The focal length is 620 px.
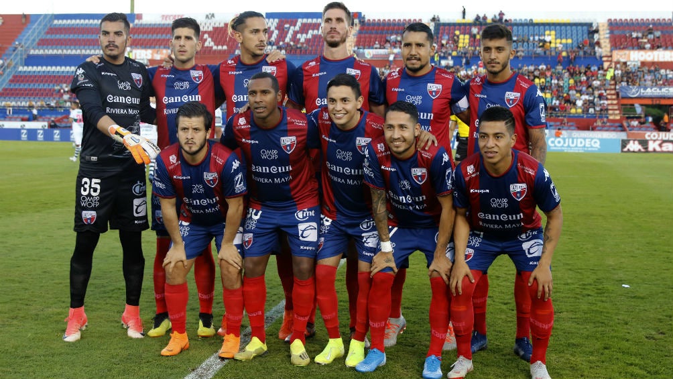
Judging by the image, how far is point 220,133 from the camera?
579 cm

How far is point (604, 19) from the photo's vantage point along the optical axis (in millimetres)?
45969

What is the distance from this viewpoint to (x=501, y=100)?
5020 millimetres

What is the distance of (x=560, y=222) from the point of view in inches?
173

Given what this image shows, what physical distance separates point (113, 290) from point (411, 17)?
46.0 metres

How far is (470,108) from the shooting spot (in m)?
5.20

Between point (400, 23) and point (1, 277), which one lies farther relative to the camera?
point (400, 23)

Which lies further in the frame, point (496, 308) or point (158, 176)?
point (496, 308)

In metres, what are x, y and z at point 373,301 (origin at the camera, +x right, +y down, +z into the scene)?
(0.28, 0.85, 4.70)

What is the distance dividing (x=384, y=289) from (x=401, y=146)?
1.09m

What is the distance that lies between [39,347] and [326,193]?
98.8 inches

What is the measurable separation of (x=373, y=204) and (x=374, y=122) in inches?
25.9

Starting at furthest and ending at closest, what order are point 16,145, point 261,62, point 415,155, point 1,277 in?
point 16,145 → point 1,277 → point 261,62 → point 415,155

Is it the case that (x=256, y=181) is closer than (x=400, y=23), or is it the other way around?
(x=256, y=181)

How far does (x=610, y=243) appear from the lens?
909 centimetres

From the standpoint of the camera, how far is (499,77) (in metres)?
5.07

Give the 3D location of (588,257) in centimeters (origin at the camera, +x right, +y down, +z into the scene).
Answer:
(331, 90, 816)

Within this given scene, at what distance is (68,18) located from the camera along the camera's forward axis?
177 ft

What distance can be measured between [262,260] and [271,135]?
0.98 m

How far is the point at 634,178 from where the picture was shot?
58.3ft

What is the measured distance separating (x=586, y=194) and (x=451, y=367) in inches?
435

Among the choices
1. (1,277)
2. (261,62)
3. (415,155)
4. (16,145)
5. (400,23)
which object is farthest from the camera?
(400,23)

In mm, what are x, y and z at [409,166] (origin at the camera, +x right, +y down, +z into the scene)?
(545, -171, 4652)
